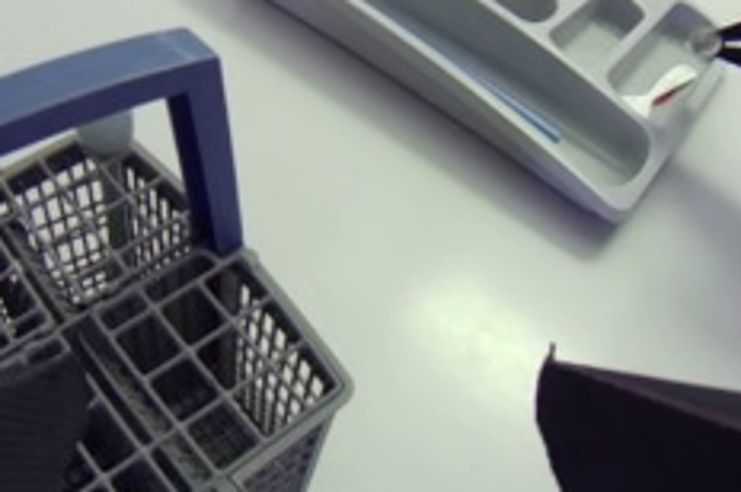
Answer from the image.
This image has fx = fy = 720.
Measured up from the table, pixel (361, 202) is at zero millimetres.
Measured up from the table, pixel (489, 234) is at zero millimetres.
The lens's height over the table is three hundred twenty-two millimetres.
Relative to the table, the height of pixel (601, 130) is fifteen millimetres.
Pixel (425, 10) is twenty millimetres above the table.
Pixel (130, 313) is one hundred thirteen millimetres above the table.
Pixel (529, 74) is twenty millimetres above the table.
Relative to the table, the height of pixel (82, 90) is two hundred twelve millimetres.
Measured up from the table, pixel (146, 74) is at two hundred nine millimetres.
